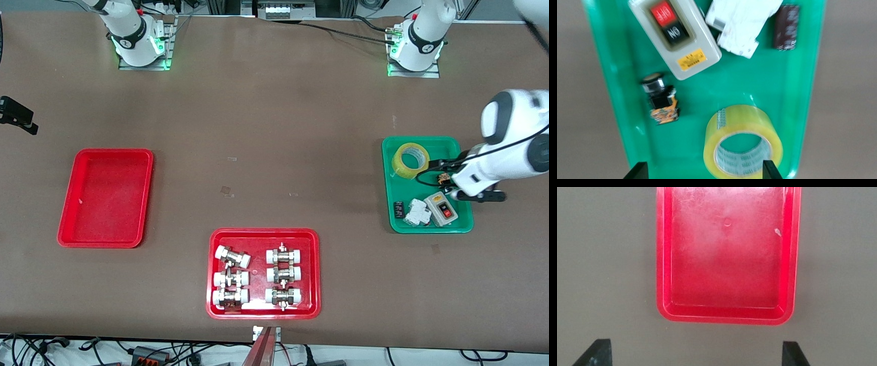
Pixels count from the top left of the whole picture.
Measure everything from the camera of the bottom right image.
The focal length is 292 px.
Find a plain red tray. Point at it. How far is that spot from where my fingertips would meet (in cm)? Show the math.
Where the fingertips would meet: at (699, 347), depth ≈ 16.4 cm
Plain red tray: at (730, 235), depth ≈ 57.2 cm
Forward = object depth - fingertip depth = 57.2 - 16.4 = 40.8 cm
Right of the fingertips ≈ 3.3 cm
Down from the fingertips ≈ -7.3 cm
Total distance = √(forward² + right² + down²) = √(40.8² + 3.3² + (-7.3)²) = 41.6 cm
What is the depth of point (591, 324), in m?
0.608
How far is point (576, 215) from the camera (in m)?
0.582
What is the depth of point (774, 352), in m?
0.597
